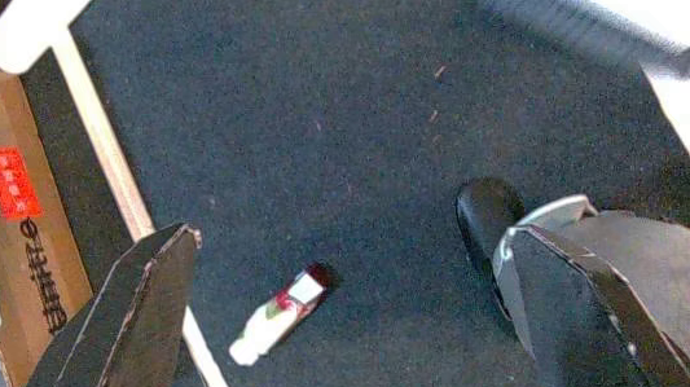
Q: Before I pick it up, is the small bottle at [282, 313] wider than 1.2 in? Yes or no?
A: yes
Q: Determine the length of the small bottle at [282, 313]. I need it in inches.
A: ~6.5 in
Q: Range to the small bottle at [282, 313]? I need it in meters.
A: ~0.643 m
